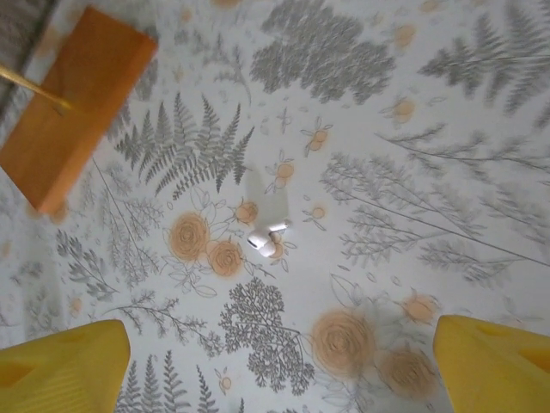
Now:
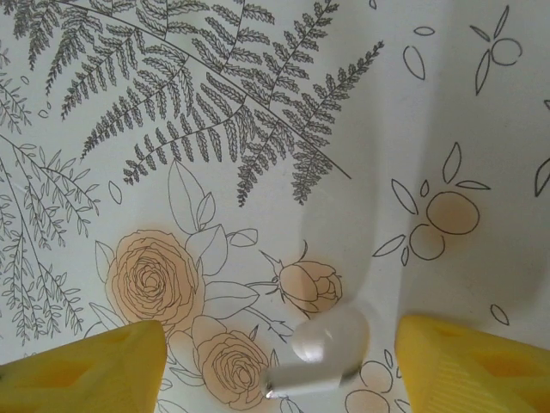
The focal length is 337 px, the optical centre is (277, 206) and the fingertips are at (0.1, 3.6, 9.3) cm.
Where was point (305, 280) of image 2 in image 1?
[244, 211]
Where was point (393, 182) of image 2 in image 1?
[265, 167]
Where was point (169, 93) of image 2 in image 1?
[188, 162]
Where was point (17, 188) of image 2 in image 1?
[126, 219]
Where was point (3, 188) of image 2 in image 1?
[120, 221]
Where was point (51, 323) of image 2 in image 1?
[144, 274]
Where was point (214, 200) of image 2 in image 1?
[208, 194]
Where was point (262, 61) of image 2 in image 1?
[218, 143]
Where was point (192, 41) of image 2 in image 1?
[194, 143]
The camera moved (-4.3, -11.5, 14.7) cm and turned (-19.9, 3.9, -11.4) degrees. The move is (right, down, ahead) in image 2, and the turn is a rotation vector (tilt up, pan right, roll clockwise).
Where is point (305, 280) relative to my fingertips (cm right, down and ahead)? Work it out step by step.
In image 1: (244, 211)
Lens distortion: small
Without the rotation = (244, 211) rotated by (19.9, -3.9, 11.4) degrees = (230, 80)
Parallax in y = 80 - 280 = -200 px
Pixels from centre = 80 - 206 = -126 px
Depth = (focal length · move down - pixels from centre · move ahead) / parallax = (337 · (-11.5) - (-126) · 14.7) / (-200) = (-3875.5 - (-1852.2)) / (-200) = -2023.3 / (-200) = 10.1 cm
Right of the camera = (x - centre x) · depth / focal length = (305 - 277) · 10.1 / 337 = 0.8 cm
Down from the camera = (y - centre y) · depth / focal length = (280 - 206) · 10.1 / 337 = 2.2 cm
From the fingertips = (right, down, depth) - fingertips = (0.8, 2.2, 10.1) - (0.1, 3.6, 9.3) = (0.7, -1.4, 0.8) cm
Between the fingers? maybe
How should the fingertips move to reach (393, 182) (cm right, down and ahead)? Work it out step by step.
In image 1: (265, 167)
Lens distortion: small
Without the rotation = (265, 167) rotated by (19.9, -3.9, 11.4) degrees = (261, 34)
Parallax in y = 34 - 182 = -148 px
Pixels from centre = 34 - 206 = -172 px
Depth = (focal length · move down - pixels from centre · move ahead) / parallax = (337 · (-11.5) - (-172) · 14.7) / (-148) = (-3875.5 - (-2528.4)) / (-148) = -1347.1 / (-148) = 9.1 cm
Right of the camera = (x - centre x) · depth / focal length = (393 - 277) · 9.1 / 337 = 3.1 cm
Down from the camera = (y - centre y) · depth / focal length = (182 - 206) · 9.1 / 337 = -0.6 cm
From the fingertips = (right, down, depth) - fingertips = (3.1, -0.6, 9.1) - (0.1, 3.6, 9.3) = (3.0, -4.2, -0.2) cm
Between the fingers? no
